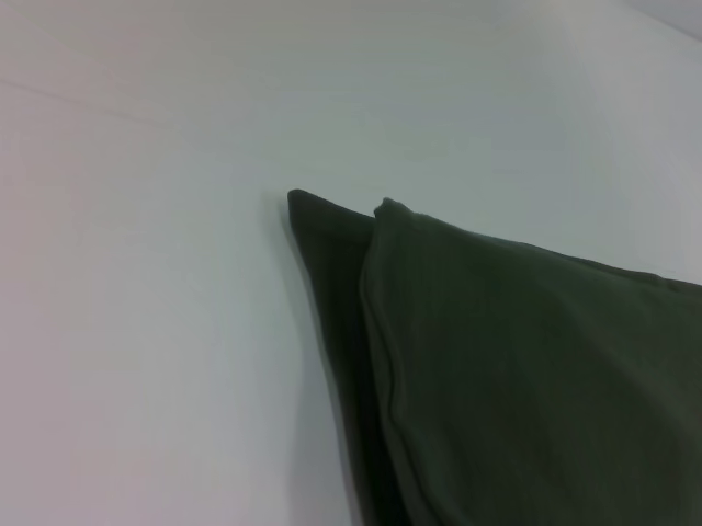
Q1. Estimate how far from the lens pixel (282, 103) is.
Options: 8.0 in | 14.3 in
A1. 14.3 in

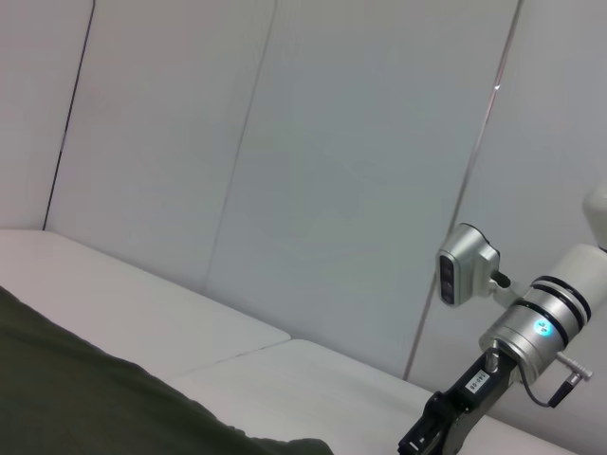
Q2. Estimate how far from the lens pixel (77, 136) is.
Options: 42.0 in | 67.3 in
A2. 42.0 in

